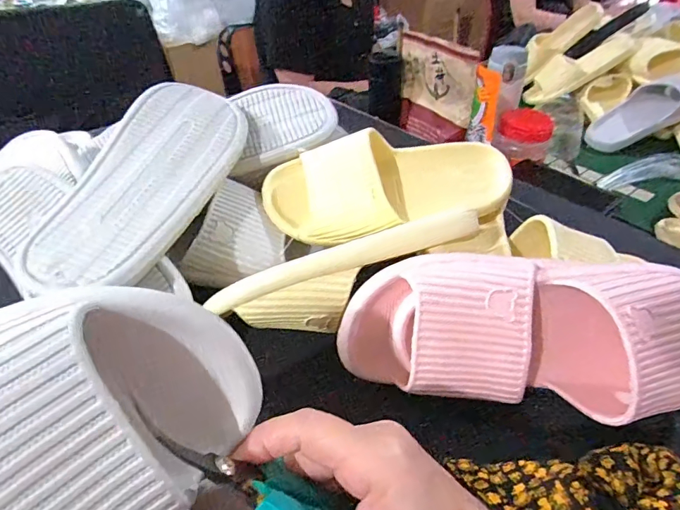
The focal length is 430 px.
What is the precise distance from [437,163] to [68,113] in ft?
3.33

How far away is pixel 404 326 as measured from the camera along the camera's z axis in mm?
320

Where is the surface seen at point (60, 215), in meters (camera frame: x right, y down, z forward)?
(-0.228, -0.032, 0.356)

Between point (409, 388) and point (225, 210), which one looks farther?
point (225, 210)

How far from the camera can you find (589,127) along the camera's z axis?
1.01 meters

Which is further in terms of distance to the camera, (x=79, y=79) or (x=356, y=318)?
(x=79, y=79)

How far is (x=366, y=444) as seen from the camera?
0.628 feet

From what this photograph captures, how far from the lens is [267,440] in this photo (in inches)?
7.70

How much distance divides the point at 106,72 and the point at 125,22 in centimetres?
13.3

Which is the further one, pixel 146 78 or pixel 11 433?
pixel 146 78

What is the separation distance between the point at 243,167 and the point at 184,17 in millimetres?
2115

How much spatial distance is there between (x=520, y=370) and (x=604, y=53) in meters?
1.14

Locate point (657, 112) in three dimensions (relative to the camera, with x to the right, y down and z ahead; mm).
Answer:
(709, -319, 970)

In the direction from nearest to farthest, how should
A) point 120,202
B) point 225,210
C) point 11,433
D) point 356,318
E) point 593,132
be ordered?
point 11,433 < point 356,318 < point 120,202 < point 225,210 < point 593,132

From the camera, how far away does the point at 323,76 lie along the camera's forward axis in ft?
4.10

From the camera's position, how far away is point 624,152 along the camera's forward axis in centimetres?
93.9

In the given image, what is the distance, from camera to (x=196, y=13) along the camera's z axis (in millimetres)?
2261

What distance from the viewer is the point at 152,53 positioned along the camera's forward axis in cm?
113.8

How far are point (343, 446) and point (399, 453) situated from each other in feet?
0.08

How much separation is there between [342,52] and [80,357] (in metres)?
1.27

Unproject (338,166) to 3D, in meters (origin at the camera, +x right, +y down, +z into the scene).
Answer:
(-0.001, -0.088, 0.431)

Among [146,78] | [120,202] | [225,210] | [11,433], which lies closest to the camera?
[11,433]

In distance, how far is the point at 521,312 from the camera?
306mm
